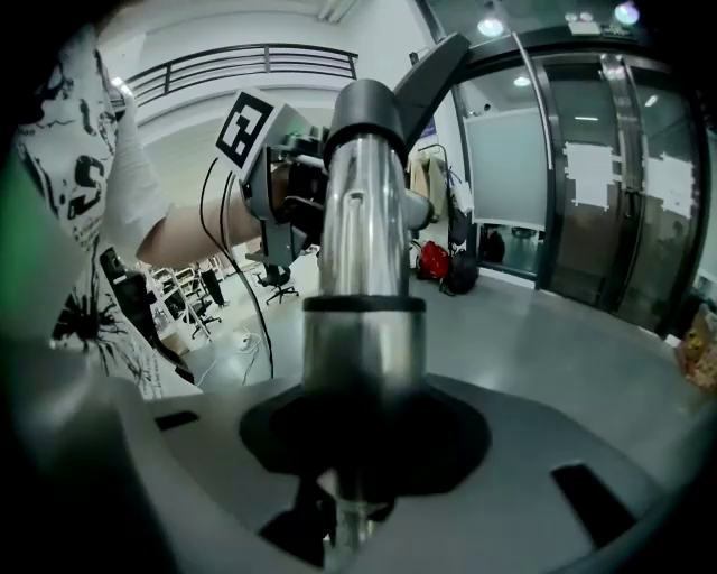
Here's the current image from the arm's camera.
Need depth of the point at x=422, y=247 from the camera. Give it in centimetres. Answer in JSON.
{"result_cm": 187.7}
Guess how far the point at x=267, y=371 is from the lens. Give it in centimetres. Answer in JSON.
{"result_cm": 113.6}
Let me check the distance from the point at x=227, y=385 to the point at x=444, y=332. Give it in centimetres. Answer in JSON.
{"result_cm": 177.5}
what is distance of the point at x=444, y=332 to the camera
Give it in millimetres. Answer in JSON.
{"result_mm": 1245}
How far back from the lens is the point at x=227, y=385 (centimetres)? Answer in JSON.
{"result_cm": 99.4}
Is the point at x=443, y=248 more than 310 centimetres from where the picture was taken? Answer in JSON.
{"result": false}
